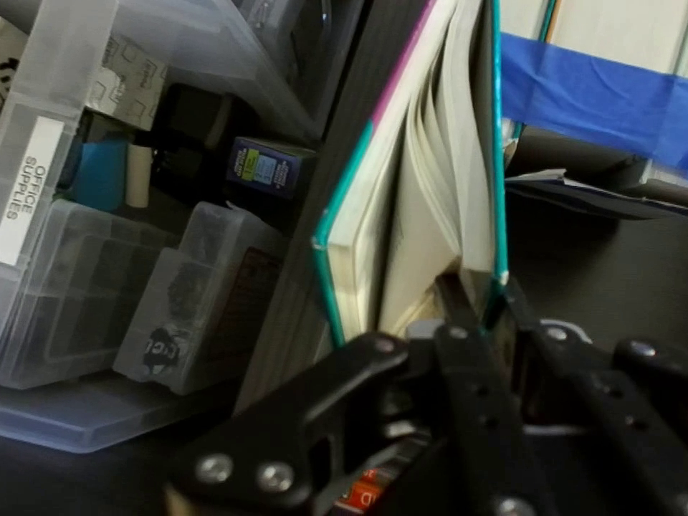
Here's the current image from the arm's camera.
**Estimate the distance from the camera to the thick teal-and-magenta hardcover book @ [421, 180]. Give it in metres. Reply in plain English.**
Looks like 0.171 m.

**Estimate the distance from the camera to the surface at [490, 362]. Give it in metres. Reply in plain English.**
Looks like 0.113 m.

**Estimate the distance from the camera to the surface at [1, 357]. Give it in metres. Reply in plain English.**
Looks like 0.314 m.

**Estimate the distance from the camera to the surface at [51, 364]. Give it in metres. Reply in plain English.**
Looks like 0.335 m.

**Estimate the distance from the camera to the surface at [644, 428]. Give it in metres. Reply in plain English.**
Looks like 0.085 m.

